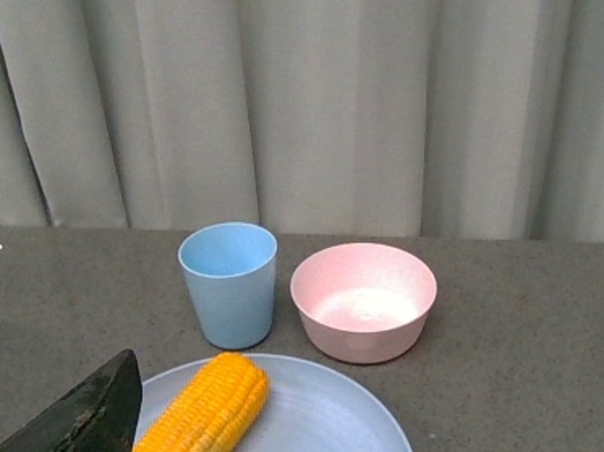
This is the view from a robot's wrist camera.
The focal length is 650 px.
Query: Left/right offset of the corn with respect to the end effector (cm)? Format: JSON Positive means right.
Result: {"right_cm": -9.8}
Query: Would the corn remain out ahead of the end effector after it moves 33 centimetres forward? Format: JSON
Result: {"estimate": false}
